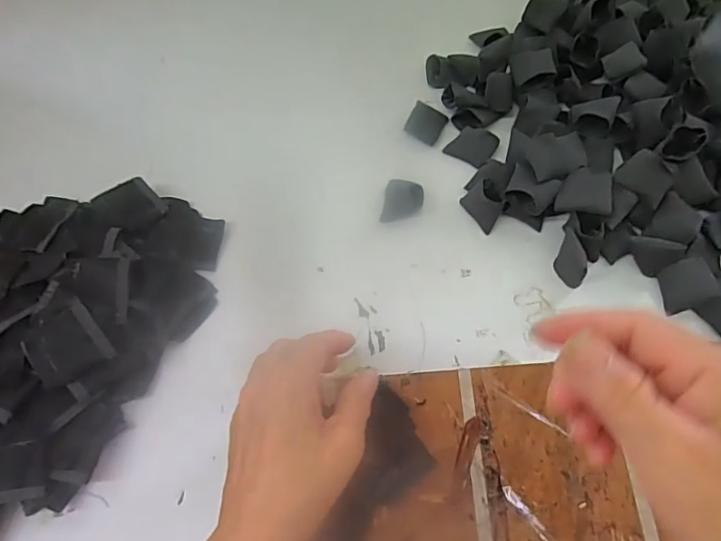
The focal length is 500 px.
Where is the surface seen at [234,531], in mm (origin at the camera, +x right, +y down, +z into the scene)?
(-59, 124, 245)

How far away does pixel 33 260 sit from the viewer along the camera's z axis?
1.390 feet

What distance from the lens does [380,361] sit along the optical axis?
39.9 centimetres

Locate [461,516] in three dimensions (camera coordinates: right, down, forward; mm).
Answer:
(67, 164, 331)

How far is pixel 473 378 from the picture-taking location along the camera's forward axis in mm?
372

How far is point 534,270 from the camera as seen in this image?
421 millimetres

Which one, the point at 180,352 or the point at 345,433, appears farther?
the point at 180,352

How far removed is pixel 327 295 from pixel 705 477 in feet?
1.03

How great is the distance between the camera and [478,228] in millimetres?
445

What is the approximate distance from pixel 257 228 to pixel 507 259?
229mm

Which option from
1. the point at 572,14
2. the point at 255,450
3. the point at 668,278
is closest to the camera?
the point at 255,450

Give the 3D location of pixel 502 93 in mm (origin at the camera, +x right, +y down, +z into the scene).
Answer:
(141, -175, 488)

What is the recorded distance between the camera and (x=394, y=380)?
1.240 feet

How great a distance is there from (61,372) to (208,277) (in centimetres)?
12.6

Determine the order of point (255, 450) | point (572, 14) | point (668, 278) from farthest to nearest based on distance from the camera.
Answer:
1. point (572, 14)
2. point (668, 278)
3. point (255, 450)

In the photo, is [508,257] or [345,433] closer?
[345,433]

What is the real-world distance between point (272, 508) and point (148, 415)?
19.3cm

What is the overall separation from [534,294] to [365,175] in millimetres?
197

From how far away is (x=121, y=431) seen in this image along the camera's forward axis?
39.0 cm

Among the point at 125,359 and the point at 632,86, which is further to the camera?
the point at 632,86

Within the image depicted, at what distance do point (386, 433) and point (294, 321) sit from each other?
0.12 metres

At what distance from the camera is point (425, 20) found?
0.62m

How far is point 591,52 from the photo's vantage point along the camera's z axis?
48.1 centimetres
